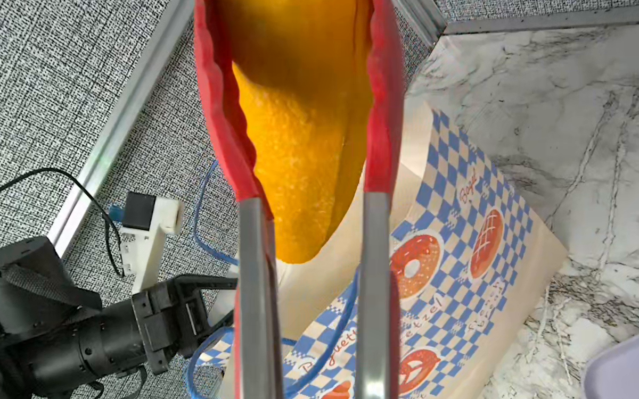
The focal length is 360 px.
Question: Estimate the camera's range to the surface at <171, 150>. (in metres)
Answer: 0.600 metres.

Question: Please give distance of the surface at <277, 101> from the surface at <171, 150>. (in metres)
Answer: 0.535 metres.

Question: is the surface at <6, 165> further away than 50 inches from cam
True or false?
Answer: False.

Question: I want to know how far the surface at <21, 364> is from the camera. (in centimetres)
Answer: 28.4 centimetres.

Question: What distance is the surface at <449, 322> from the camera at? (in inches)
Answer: 10.7 inches.

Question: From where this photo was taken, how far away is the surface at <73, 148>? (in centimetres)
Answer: 53.3 centimetres.

